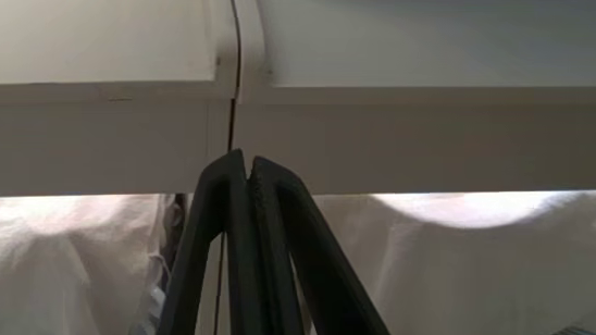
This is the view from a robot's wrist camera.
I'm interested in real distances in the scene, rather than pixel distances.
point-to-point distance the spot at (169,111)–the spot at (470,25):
9.0 inches
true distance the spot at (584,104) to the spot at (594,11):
4.2 inches
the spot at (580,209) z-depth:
31.1 inches
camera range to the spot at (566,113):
19.9 inches
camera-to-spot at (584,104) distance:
19.9 inches
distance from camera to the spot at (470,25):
21.1 inches
